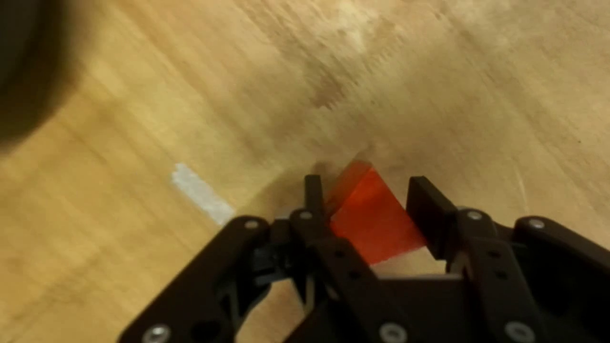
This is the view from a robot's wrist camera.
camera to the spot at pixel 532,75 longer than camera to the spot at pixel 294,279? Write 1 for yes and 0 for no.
1
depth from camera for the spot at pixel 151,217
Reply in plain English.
It's roughly 20.4 cm from the lens.
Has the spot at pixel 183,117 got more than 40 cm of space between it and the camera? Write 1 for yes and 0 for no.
0
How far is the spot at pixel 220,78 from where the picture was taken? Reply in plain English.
19.1 cm or so.
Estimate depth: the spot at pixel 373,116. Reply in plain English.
19.2 cm or so.
